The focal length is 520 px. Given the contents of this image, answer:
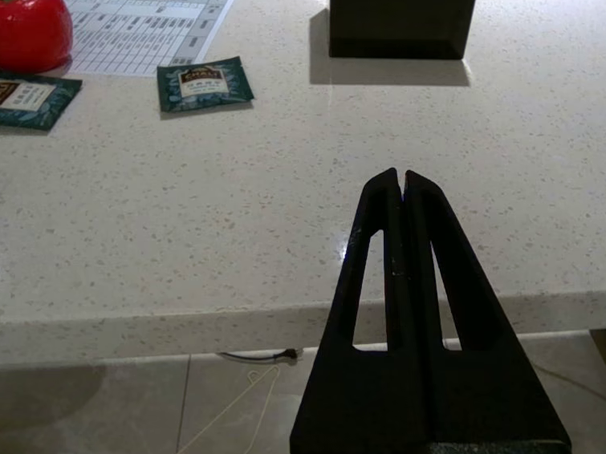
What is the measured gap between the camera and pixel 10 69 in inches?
18.23

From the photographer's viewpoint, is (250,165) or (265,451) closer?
(250,165)

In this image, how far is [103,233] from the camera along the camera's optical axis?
334 mm

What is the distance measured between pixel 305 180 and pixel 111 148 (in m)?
0.145

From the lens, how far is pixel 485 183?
36.7 cm

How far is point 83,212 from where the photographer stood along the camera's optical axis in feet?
1.144

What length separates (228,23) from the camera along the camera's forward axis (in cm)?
56.5

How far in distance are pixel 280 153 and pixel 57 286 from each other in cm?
17.1

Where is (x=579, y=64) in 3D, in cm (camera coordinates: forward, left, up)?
(50.0, -27.8, 16.4)

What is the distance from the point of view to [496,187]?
36.2 cm

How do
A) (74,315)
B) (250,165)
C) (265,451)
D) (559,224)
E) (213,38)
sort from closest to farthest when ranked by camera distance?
(74,315) → (559,224) → (250,165) → (213,38) → (265,451)

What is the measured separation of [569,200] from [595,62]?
24.1cm

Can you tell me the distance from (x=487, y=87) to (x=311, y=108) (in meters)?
0.168

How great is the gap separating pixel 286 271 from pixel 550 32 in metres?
0.447

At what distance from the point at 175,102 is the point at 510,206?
10.70 inches

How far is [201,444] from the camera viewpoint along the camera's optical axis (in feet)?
3.709

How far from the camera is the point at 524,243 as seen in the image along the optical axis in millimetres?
322

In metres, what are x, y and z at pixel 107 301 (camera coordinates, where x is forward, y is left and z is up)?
(0.297, 0.104, -0.040)

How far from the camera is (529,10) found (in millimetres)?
600

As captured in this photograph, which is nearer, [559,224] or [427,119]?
[559,224]

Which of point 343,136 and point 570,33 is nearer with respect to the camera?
point 343,136

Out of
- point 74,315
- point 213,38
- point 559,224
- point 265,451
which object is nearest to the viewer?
point 74,315

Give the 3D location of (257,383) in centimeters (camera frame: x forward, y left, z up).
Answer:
(122.3, 10.1, -35.3)
